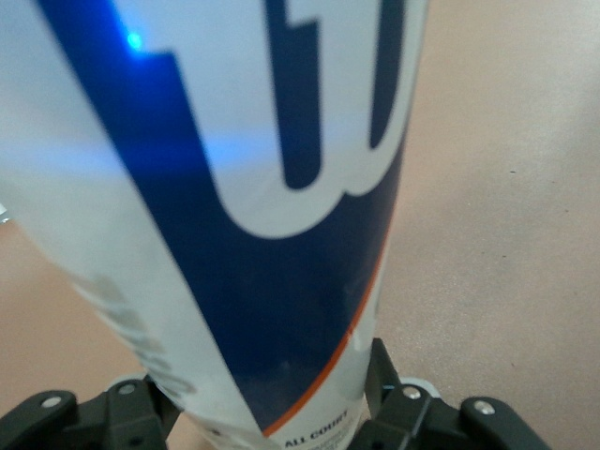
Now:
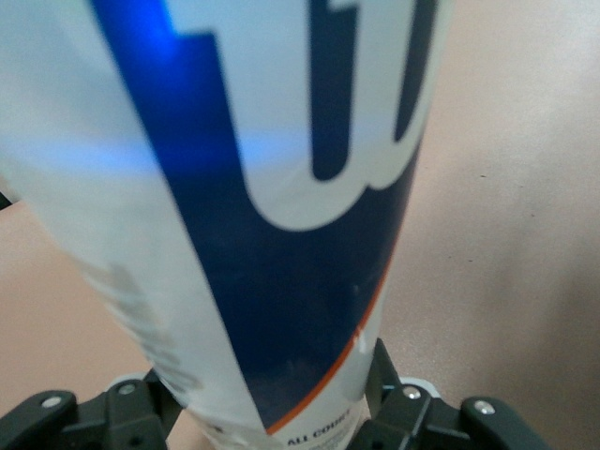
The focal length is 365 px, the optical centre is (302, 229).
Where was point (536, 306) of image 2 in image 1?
[575, 301]
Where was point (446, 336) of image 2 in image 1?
[483, 331]
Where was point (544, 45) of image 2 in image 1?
[570, 39]
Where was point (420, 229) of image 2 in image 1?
[451, 224]
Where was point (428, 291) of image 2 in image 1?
[463, 286]
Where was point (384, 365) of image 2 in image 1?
on the gripper
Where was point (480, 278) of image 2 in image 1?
[515, 274]
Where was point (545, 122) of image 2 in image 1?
[574, 117]
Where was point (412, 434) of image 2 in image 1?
on the gripper
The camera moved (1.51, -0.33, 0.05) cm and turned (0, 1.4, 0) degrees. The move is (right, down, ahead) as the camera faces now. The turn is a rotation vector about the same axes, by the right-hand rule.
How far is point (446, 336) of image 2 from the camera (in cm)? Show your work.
In image 1: (483, 331)
Lens distortion: small
Without the rotation = (483, 331) rotated by (0, -1.4, 0) degrees = (472, 330)
Disparity in x = 472 - 446 = 26 px
Pixels from centre = 472 - 302 = 170 px
Depth = (focal length * move right - pixels from centre * move ahead) / disparity = (365 * 1.51 - 170 * 0.05) / 26 = (551.15 - 8.5) / 26 = 542.65 / 26 = 20.9 cm
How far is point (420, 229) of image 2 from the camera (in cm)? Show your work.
In image 1: (451, 224)
Lens distortion: small
Without the rotation = (451, 224) rotated by (0, -1.4, 0) degrees = (441, 224)
Disparity in x = 441 - 420 = 21 px
Pixels from centre = 441 - 302 = 139 px
Depth = (focal length * move right - pixels from centre * move ahead) / disparity = (365 * 1.51 - 139 * 0.05) / 21 = (551.15 - 6.95) / 21 = 544.2 / 21 = 25.9 cm
